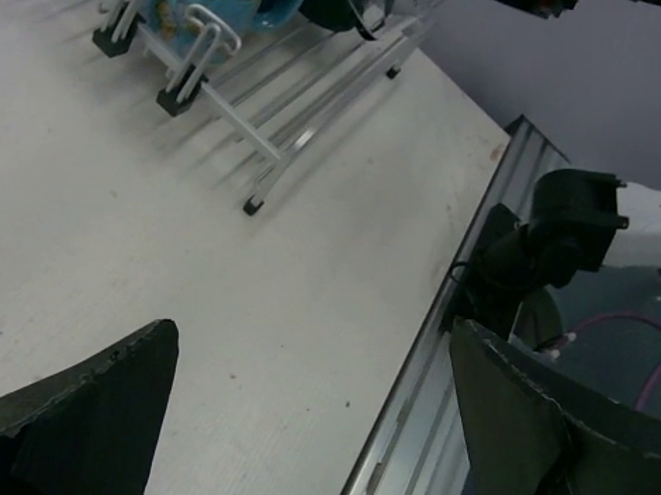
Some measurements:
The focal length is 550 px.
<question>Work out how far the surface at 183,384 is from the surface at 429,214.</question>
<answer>Around 32.4 centimeters.</answer>
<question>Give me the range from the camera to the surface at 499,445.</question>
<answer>Around 10.2 centimeters.</answer>
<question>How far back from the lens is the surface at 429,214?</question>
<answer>Around 58.7 centimeters.</answer>
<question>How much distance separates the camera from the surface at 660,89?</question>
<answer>Around 66.6 centimeters.</answer>
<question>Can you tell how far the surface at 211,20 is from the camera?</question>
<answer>Around 37.5 centimeters.</answer>
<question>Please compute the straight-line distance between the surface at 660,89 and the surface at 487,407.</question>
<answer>Around 70.7 centimeters.</answer>
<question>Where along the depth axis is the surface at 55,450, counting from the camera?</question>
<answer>Around 8.2 centimeters.</answer>
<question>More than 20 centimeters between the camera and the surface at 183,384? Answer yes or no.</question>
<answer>Yes.</answer>
